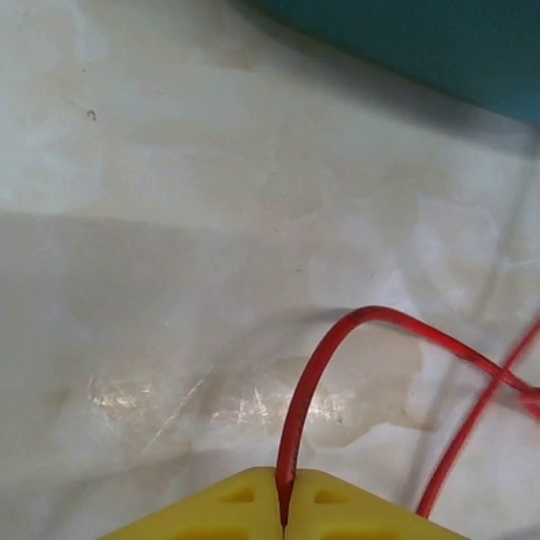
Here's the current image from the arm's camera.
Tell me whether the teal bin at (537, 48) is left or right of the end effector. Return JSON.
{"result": "right"}
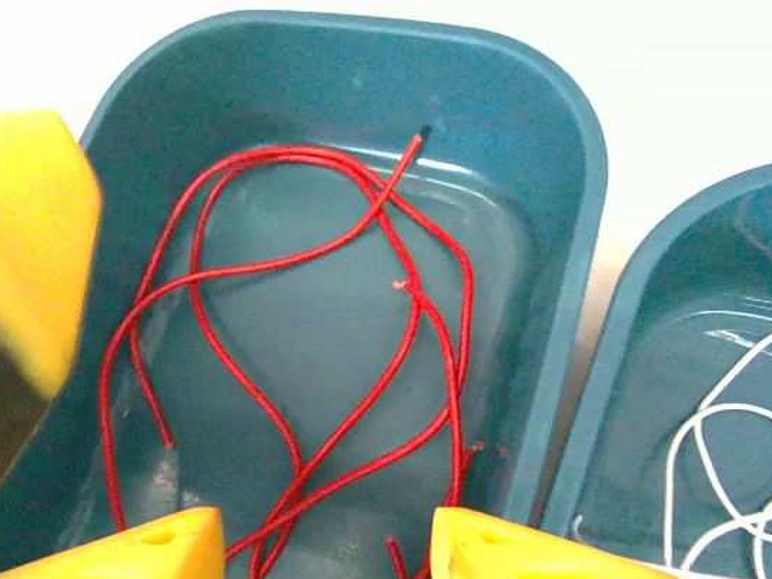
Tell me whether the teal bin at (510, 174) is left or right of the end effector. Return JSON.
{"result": "right"}
